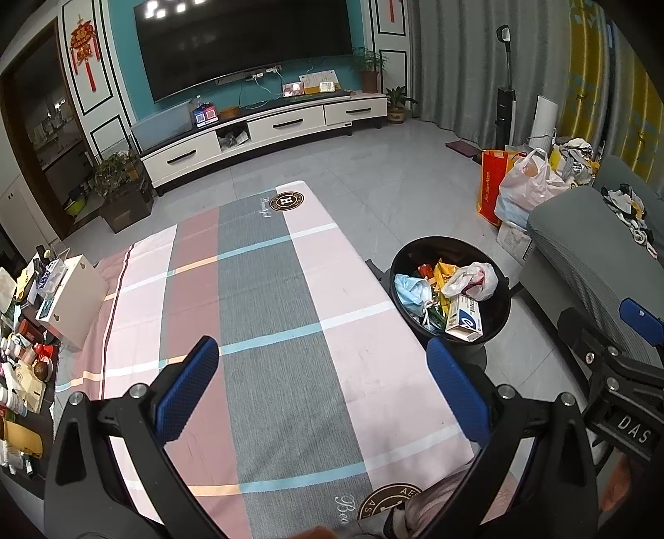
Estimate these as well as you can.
Depth of the spot at pixel (x=168, y=259) from the viewer in m?
=> 0.501 metres
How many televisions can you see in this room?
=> There is one television.
Which is the closer of the two, the spot at pixel (x=135, y=433) or the spot at pixel (x=313, y=137)?
=> the spot at pixel (x=135, y=433)
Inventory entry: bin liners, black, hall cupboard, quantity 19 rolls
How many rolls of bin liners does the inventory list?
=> The inventory lists 19 rolls of bin liners.
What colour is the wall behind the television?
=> Teal
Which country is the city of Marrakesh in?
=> Marrakesh is in Morocco.
Camera-to-spot at pixel (x=145, y=136) range in m?
=> 1.365 metres
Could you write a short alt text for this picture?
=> A living room seen from above a cloth-covered table, with black gripper jaws in the foreground and a full waste bin beside a grey sofa.
Pick the farther one: the table cloth at (x=286, y=200) or the spot at pixel (x=469, y=124).
=> the spot at pixel (x=469, y=124)
